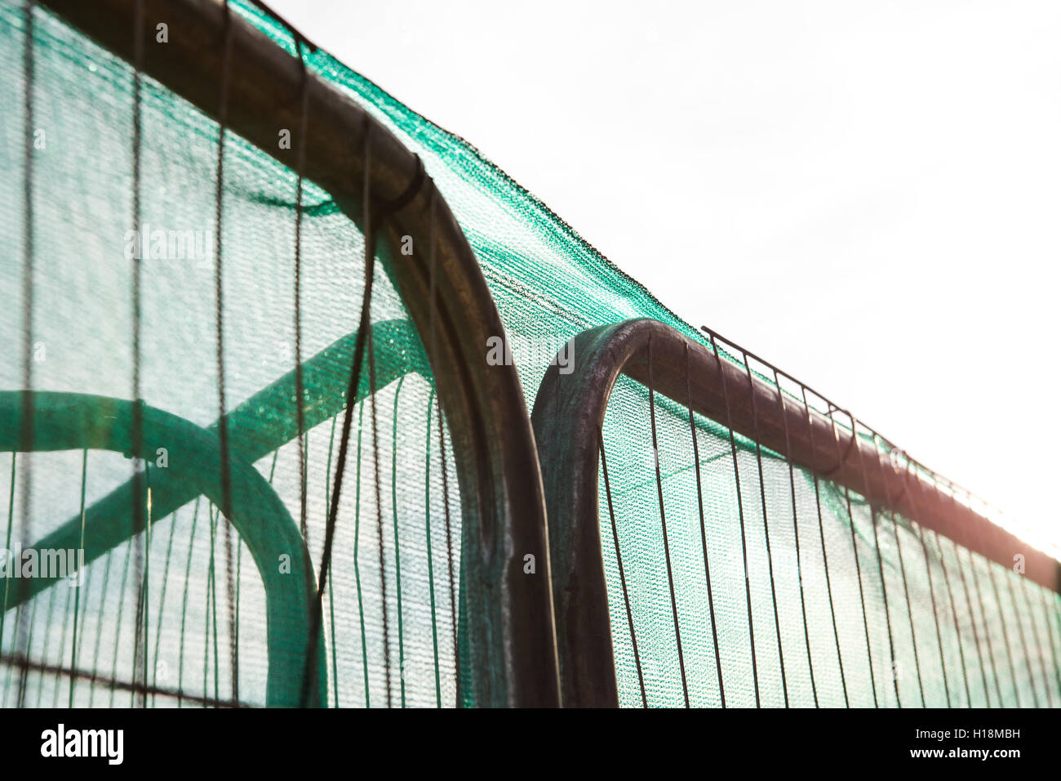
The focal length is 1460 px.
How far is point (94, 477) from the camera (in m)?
0.948
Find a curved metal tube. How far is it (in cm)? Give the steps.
Pixel: (250, 431)
Edges: (7, 600), (415, 332)
Apparent span = √((415 − 7)² + (600 − 332)²) = 488 px
Actual span ≈ 35.0 cm
Depth = focal length × actual span ÷ apparent span = 1460 × 35.0 ÷ 488 = 104.7 cm
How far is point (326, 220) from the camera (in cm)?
110.7
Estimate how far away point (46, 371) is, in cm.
90.5
